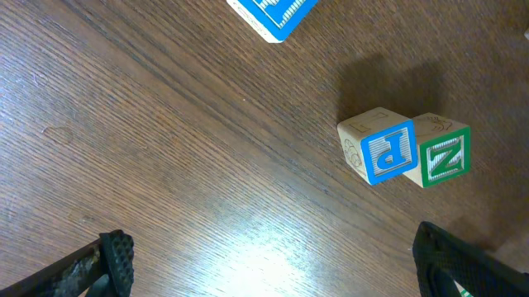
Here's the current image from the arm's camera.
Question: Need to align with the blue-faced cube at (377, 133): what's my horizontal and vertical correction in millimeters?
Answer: right: 58 millimeters / up: 19 millimeters

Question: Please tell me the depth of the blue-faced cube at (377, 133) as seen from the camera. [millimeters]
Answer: 137 millimeters

